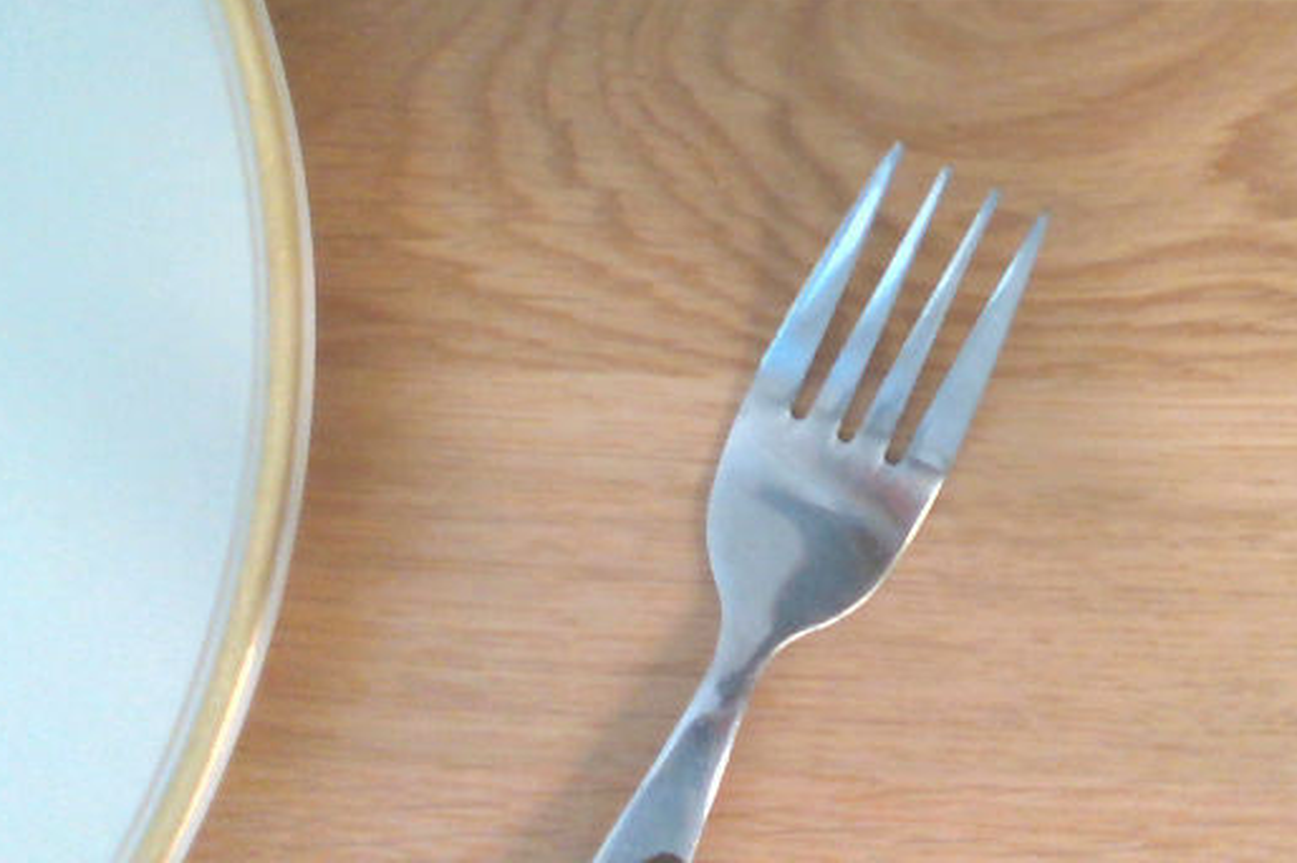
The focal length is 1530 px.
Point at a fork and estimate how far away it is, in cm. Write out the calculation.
Location: (813, 516)
Opposite edges: (716, 487), (887, 573)
Apparent span = sqrt((887 - 716)^2 + (573 - 487)^2) = 191 px
True span: about 2.4 cm
Distance from the camera = focal length * true span / apparent span = 1530 * 2.4 / 191 = 19.2 cm
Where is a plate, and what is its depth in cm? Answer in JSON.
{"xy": [147, 205], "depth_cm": 17.9}
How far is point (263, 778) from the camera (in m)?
0.195
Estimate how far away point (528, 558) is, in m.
0.196
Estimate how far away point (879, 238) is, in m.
0.197
